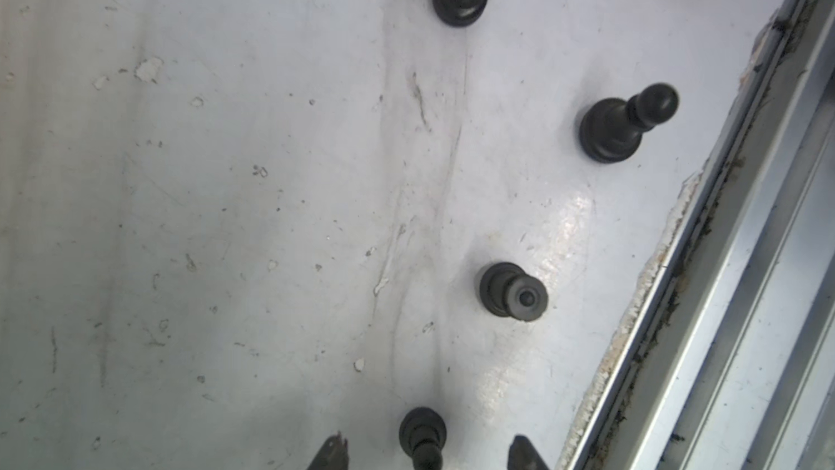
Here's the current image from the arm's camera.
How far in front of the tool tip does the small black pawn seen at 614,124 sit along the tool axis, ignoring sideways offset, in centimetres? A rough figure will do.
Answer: 6 centimetres
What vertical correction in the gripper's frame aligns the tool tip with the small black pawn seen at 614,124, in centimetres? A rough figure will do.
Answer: up: 6 centimetres
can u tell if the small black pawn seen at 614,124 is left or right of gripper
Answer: right
